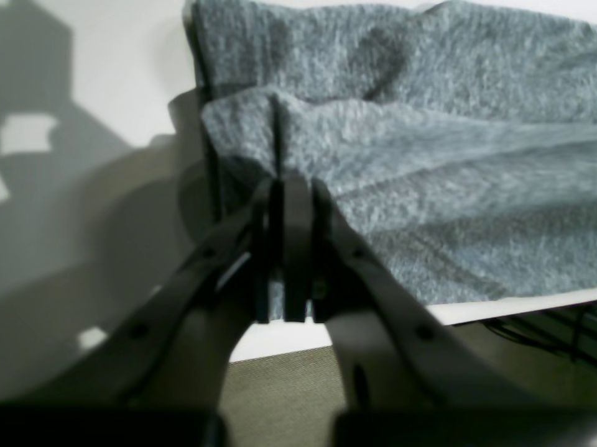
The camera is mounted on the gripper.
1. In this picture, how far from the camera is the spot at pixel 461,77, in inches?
From where the picture was taken, the spot at pixel 461,77 is about 7.2 in away.
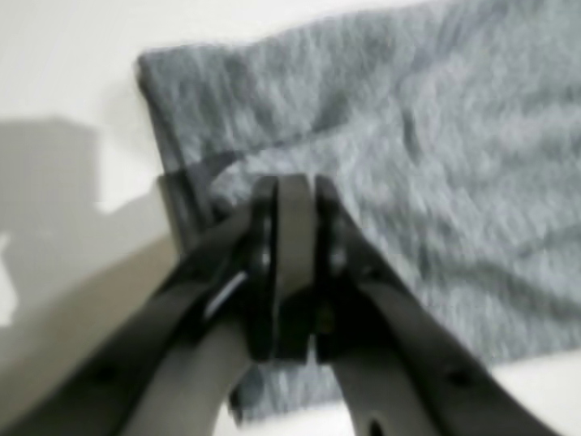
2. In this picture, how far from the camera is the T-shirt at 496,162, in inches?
From where the picture was taken, the T-shirt at 496,162 is about 7.3 in away.
